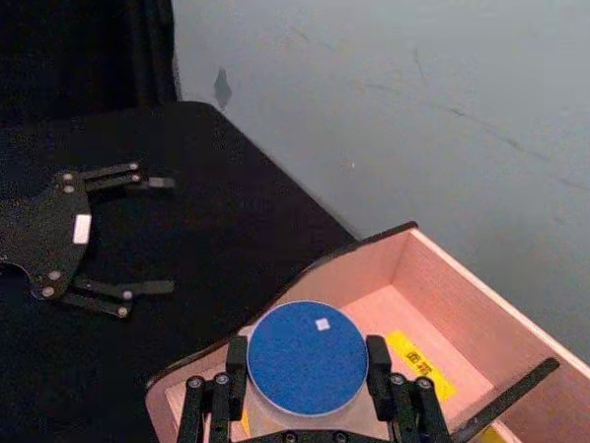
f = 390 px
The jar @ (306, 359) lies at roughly 14.9cm from the camera.
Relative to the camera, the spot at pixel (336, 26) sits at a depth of 39.0cm.
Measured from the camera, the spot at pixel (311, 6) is 41.3cm away.
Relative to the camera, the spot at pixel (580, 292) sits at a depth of 27.0cm.
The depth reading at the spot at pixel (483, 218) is 31.7cm.
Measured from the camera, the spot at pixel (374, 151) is 40.0cm away.
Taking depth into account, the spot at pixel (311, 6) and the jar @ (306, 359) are 38.7cm apart.
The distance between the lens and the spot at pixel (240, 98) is 61.9cm.
